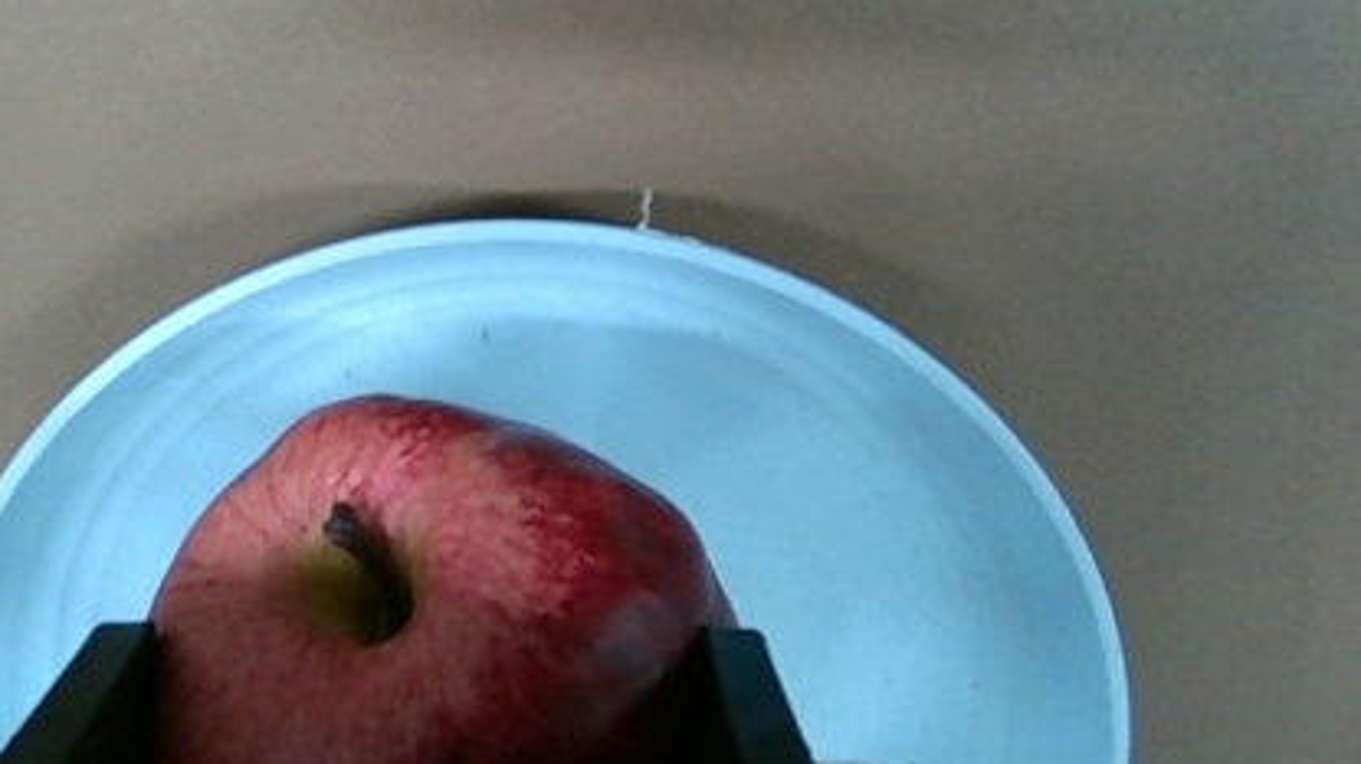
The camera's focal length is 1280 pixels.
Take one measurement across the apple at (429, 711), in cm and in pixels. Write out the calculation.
True span ≈ 5.9 cm
Edge pixels: (166, 678), (690, 745)
Span in pixels = sqrt((690 - 166)^2 + (745 - 678)^2) = 528 px
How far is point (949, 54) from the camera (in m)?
0.203
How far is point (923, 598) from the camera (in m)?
0.220
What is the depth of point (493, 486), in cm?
15.0
